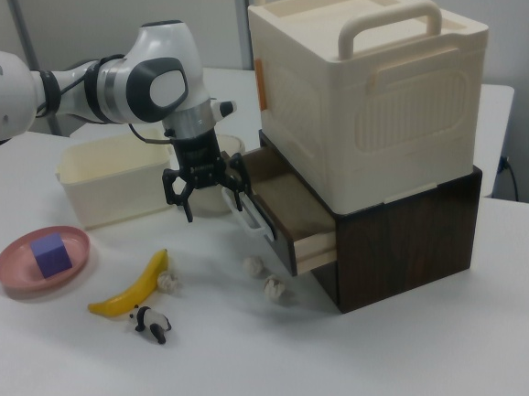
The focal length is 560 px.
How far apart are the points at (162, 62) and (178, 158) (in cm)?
18.4
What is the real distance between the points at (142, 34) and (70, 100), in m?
0.143
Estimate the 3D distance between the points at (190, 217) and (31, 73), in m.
0.421
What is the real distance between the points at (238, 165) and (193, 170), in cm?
7.7
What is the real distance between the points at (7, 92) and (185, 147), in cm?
34.5
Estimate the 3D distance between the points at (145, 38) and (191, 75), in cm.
8.8
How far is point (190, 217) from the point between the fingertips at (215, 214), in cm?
4.5
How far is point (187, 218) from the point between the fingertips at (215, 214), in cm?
5.1
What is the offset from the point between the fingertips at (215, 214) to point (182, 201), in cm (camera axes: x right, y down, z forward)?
-5.7, -2.4, -2.8
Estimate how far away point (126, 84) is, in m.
0.768
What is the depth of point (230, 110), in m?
0.940
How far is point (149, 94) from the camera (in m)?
0.776
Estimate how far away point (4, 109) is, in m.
0.602
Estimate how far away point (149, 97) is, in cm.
77.7
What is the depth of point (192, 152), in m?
0.907
